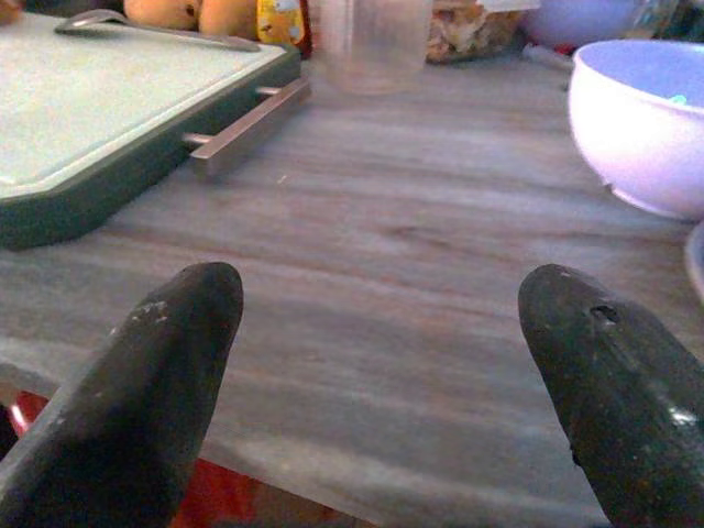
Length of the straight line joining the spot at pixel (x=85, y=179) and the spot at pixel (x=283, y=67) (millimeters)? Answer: Around 201 mm.
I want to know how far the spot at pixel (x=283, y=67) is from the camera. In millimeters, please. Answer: 346 mm from the camera.
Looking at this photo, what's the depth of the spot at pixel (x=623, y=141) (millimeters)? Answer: The camera is 202 mm from the spot at pixel (x=623, y=141).
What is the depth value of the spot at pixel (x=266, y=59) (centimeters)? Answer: It's about 34.3 cm away.
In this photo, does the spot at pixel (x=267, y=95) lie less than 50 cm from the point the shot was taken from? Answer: yep
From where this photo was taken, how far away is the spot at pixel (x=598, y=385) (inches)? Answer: The spot at pixel (x=598, y=385) sits about 2.7 in away.
